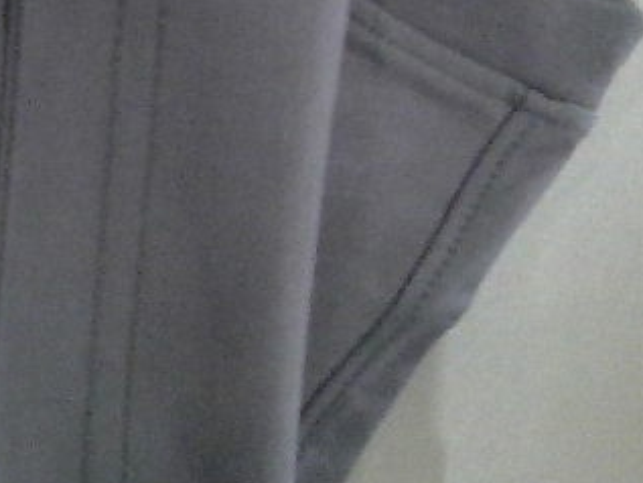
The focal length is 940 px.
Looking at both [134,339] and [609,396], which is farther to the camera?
[609,396]

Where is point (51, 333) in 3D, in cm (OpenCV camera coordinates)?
(-4.1, 1.4, 14.1)

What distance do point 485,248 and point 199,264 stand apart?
2.01 inches

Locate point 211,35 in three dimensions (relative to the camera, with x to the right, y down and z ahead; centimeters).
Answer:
(-1.6, -3.1, 13.9)

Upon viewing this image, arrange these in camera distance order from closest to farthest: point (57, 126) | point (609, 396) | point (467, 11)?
point (57, 126) < point (467, 11) < point (609, 396)

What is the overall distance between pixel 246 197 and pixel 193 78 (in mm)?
20

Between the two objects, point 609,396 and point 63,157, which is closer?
point 63,157

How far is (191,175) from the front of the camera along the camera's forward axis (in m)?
0.144

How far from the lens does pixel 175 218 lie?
144 millimetres

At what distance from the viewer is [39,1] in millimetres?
131

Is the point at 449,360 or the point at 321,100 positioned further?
the point at 449,360

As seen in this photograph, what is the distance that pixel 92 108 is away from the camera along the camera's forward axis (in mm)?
136

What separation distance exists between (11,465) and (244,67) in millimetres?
71

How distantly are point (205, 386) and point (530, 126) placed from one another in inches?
2.77

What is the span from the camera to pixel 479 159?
16.4 cm

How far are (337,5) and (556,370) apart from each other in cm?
8.0

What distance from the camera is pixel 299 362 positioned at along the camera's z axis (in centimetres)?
15.5

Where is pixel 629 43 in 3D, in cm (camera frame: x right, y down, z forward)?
(5.3, -3.5, 16.9)

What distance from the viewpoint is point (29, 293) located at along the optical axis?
5.47 inches

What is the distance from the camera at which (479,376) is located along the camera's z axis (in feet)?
0.572

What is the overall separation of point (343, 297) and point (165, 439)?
0.037 meters

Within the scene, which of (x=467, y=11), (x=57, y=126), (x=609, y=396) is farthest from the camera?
(x=609, y=396)

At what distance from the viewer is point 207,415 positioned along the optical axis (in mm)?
152
